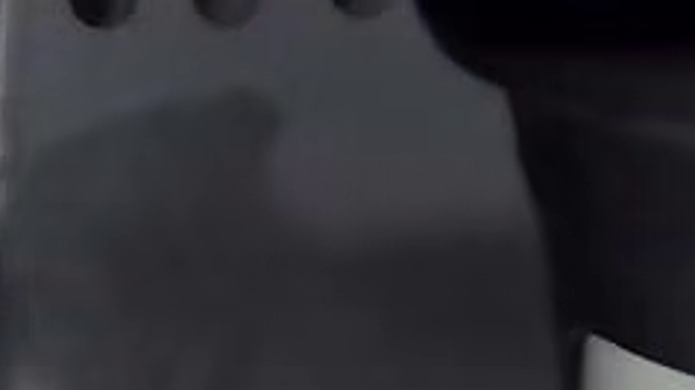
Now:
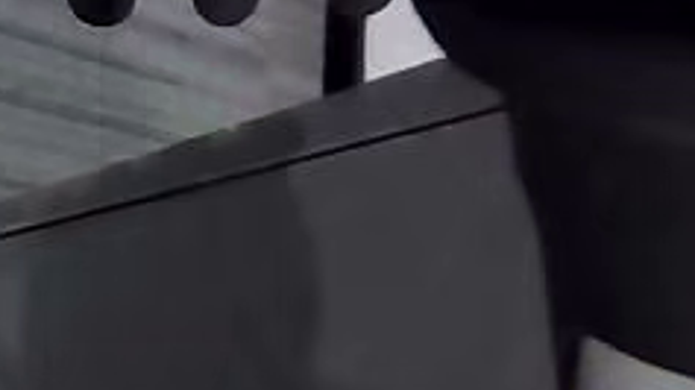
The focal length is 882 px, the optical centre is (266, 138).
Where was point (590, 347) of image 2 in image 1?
on the gripper
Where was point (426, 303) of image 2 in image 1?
out of view
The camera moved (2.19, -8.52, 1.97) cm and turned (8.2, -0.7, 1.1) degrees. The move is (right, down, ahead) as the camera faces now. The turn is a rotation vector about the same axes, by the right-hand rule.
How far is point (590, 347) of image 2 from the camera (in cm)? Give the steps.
Same point in image 1: it moves with the camera, so can't triangulate
Estimated depth ≈ 7.4 cm
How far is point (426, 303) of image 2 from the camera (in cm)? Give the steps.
Same point in image 1: out of view, so can't triangulate
Estimated depth ≈ 19.2 cm
